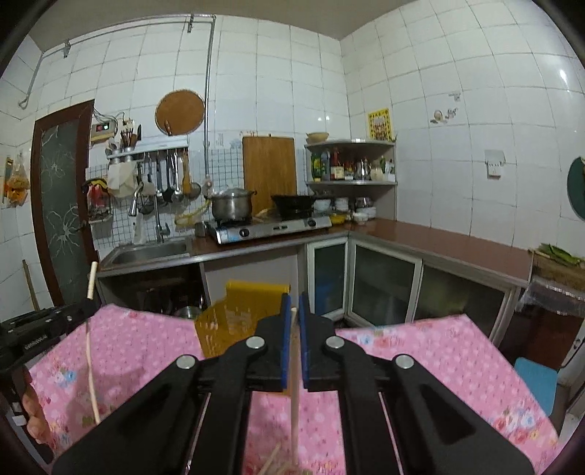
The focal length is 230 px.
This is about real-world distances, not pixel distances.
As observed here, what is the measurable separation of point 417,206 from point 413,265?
71.9 centimetres

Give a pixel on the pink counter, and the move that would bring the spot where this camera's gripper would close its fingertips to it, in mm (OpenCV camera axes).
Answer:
[421,351], offset (258, 190, 234)

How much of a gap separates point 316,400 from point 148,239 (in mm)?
1508

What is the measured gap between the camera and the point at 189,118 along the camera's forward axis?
1301 mm

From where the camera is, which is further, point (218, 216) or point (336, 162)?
point (336, 162)

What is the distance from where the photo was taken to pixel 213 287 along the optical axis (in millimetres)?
1120

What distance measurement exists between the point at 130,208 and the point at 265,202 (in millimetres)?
984

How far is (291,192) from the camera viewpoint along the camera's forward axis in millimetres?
1794

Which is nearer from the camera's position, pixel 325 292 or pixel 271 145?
pixel 325 292

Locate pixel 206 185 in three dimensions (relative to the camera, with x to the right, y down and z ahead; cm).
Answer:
(-59.7, -37.3, 143.7)

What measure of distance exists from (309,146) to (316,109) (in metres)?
0.416

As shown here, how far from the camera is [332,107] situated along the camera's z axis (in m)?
1.848

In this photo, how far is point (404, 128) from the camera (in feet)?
4.772

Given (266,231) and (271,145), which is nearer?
(266,231)

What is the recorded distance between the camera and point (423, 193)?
4.744 feet

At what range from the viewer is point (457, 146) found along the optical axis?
3.632 ft

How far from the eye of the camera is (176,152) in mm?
1278

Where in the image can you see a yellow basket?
(238, 318)

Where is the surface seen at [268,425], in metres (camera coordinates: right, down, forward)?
(-0.035, 0.268, 0.243)
